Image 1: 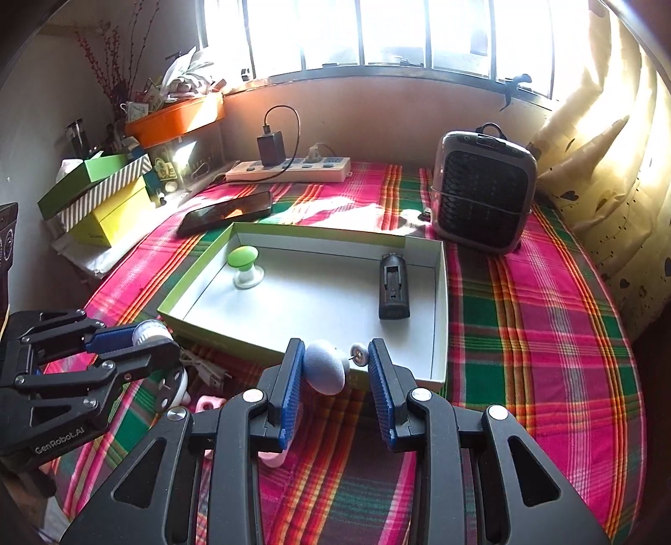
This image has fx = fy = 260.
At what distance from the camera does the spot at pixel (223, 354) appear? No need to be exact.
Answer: about 20 centimeters
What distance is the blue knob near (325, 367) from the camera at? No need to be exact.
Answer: about 10 centimeters
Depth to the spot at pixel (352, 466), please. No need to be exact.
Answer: about 14 centimeters
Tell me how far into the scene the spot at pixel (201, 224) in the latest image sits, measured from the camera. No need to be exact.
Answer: about 35 centimeters
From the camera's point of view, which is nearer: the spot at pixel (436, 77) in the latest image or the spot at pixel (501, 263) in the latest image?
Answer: the spot at pixel (501, 263) in the latest image
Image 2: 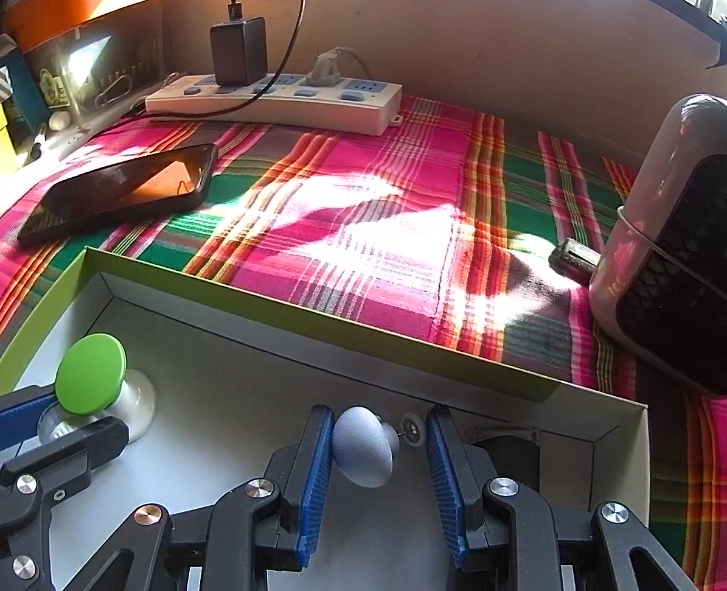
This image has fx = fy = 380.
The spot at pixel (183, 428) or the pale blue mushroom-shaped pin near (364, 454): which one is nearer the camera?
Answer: the pale blue mushroom-shaped pin near (364, 454)
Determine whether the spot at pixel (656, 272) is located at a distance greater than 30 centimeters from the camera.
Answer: no
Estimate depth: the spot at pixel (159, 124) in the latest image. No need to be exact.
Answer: about 31 centimeters
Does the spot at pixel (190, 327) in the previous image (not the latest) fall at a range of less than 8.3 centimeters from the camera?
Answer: no
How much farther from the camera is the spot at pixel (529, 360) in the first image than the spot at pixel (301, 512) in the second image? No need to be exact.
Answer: 10 centimeters
